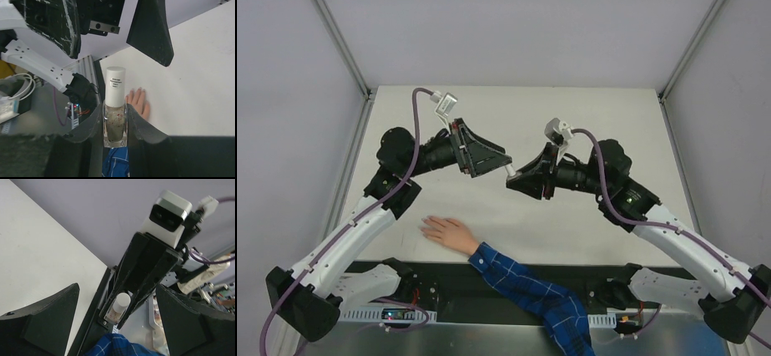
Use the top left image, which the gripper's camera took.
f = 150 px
farther item, the point at column 169, row 97 vs the white cap at column 115, row 86:
the point at column 169, row 97
farther one between the point at column 174, row 44 and the point at column 105, row 154:
the point at column 174, row 44
how much farther the point at column 56, row 6 is than the point at column 131, row 147:
2.6 cm
